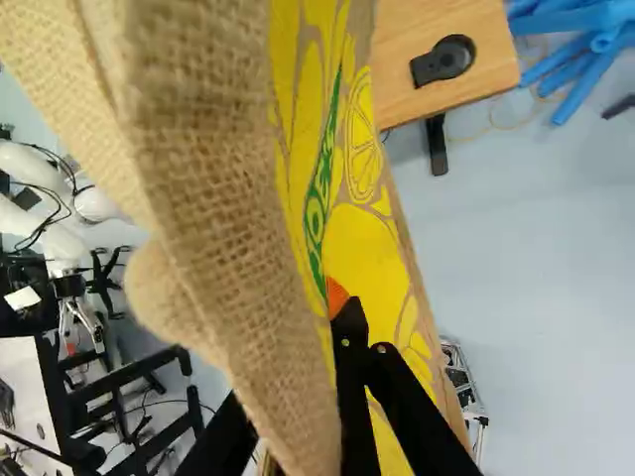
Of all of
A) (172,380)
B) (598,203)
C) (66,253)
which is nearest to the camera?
(66,253)

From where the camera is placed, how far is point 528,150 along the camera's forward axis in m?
1.048

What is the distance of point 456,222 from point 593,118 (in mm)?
684

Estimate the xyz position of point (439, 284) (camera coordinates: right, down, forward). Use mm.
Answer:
(573, 185, 1207)

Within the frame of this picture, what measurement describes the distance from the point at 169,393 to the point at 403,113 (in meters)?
2.556

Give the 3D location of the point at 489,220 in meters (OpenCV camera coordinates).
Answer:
(0.772, -0.129, 1.117)

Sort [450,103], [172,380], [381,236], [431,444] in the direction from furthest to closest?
1. [172,380]
2. [450,103]
3. [381,236]
4. [431,444]

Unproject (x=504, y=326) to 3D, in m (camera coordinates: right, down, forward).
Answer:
(0.848, 0.376, 1.120)

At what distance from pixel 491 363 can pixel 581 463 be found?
1.946 feet

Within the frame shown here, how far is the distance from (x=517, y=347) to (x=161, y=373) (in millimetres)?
2528

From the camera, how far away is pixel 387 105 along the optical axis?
0.564 meters

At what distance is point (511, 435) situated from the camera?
3.671 feet

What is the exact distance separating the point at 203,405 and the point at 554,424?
7.170 feet

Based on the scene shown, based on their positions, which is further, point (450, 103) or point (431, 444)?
point (450, 103)

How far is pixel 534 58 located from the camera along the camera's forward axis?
1.016 m

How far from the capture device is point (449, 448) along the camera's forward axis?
8.1cm

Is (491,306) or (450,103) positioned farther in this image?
(491,306)

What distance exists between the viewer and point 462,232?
115.9 cm

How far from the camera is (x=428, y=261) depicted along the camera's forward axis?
1220 millimetres

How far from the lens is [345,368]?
114 mm

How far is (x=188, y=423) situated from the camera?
1.785m

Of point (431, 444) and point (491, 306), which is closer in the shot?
point (431, 444)

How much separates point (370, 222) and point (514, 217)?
118.4cm
